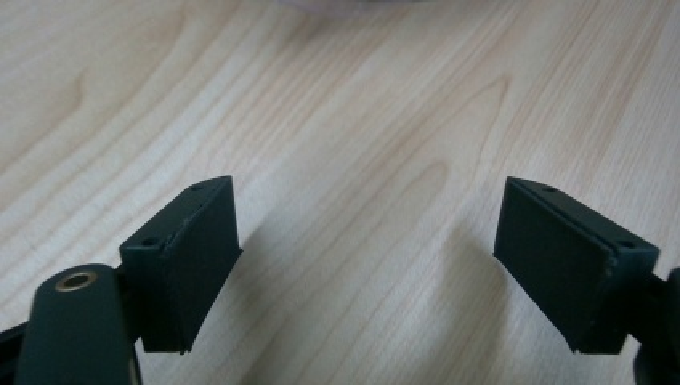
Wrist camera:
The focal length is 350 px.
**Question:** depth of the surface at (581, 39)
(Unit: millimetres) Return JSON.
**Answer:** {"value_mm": 145}

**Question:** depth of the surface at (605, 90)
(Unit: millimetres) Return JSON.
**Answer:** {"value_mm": 133}

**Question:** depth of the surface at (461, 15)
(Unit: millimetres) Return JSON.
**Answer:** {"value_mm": 150}

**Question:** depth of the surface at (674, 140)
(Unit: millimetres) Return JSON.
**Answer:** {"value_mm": 124}

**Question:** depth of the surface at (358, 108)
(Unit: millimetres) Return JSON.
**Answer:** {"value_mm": 128}

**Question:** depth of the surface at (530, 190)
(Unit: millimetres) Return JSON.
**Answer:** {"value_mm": 80}

